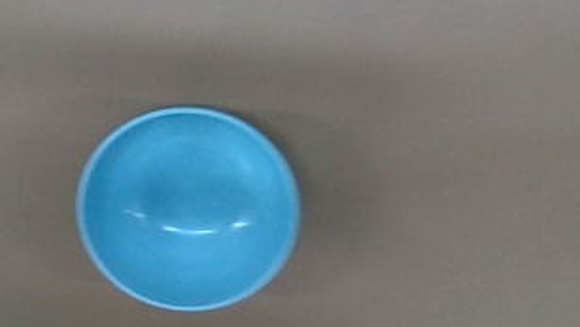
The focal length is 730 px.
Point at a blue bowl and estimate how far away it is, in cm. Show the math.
Location: (189, 205)
Edge pixels: (78, 209), (299, 209)
Span in pixels = 299 - 78 = 221 px
Actual span ~ 14.0 cm
Depth = focal length * actual span / span in pixels = 730 * 14.0 / 221 = 46.2 cm
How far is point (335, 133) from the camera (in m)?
0.49
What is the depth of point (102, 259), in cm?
46.7
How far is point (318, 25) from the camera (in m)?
0.47
